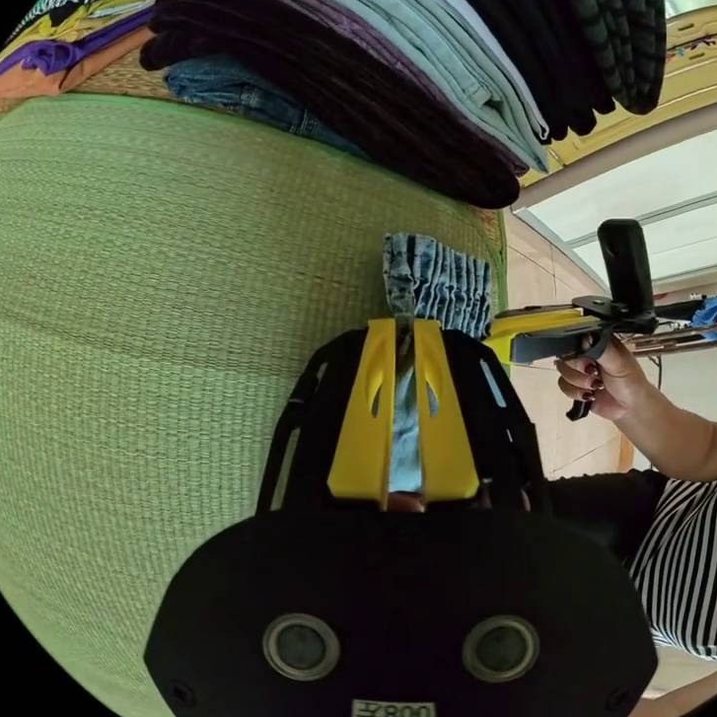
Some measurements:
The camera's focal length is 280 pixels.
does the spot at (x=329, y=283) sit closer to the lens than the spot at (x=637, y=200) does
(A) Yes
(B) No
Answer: A
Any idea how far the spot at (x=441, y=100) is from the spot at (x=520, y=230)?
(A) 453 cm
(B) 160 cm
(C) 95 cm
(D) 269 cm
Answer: B
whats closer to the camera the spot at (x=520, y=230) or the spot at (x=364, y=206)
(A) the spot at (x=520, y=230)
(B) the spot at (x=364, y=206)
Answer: B
